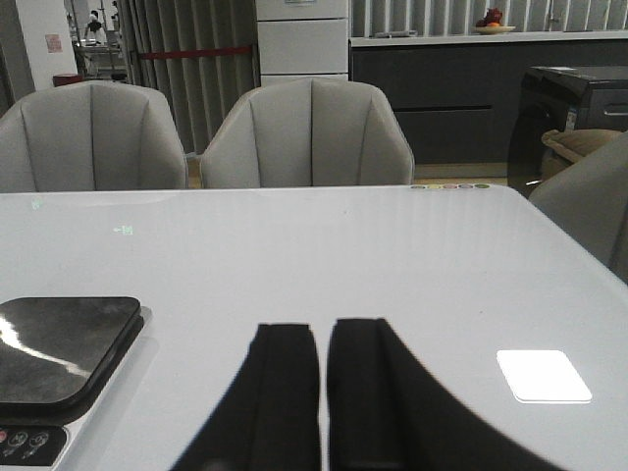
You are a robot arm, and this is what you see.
| the surface at 494,448 depth | 7 cm |
| 3D distance between the surface at 494,448 and the surface at 465,308 | 45 cm |
| distance camera to the surface at 352,299 | 52 cm |
| the surface at 237,220 camera distance | 75 cm |
| distant one of the surface at 275,110, the surface at 66,228 | the surface at 275,110 |
